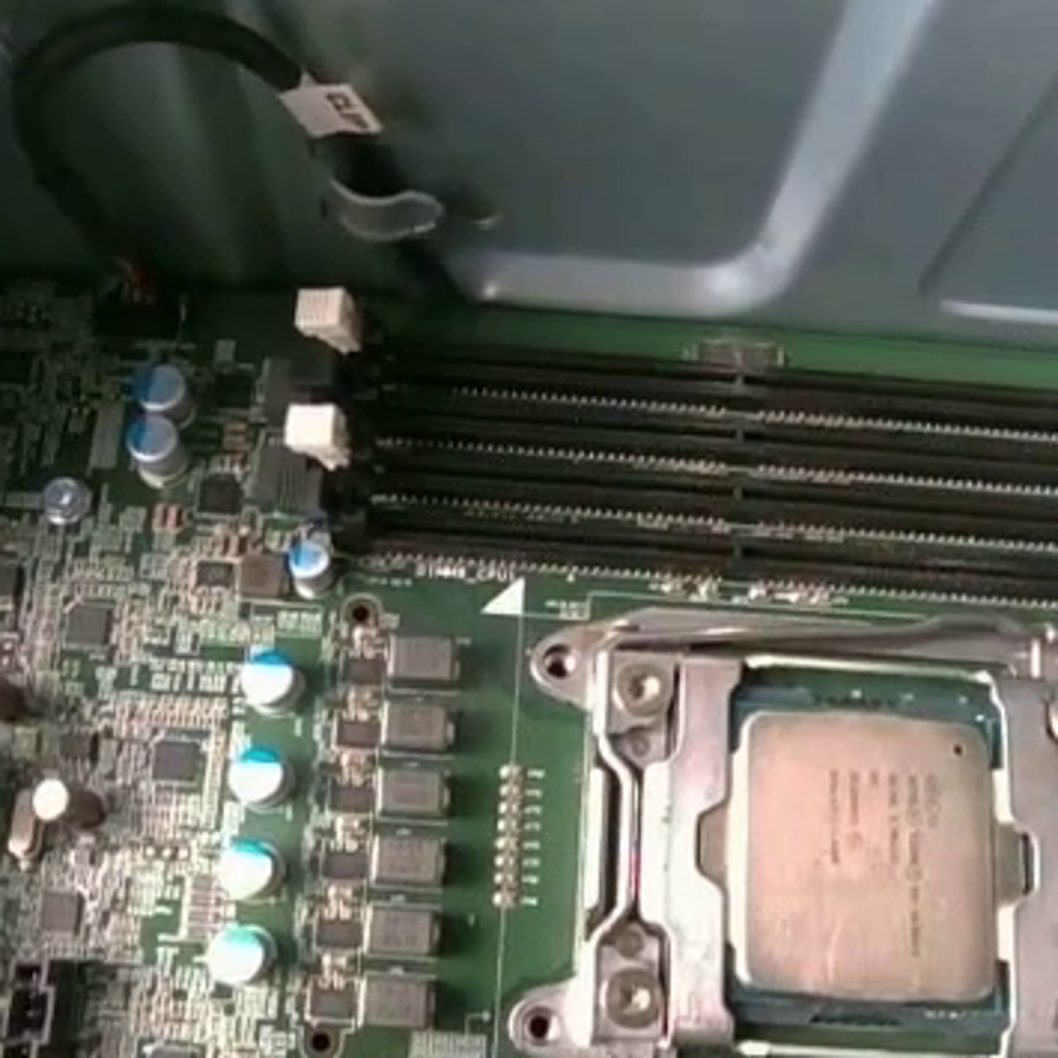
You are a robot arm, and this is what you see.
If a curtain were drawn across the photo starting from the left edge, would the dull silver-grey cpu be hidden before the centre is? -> No
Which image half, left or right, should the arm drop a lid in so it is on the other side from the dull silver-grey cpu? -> Left
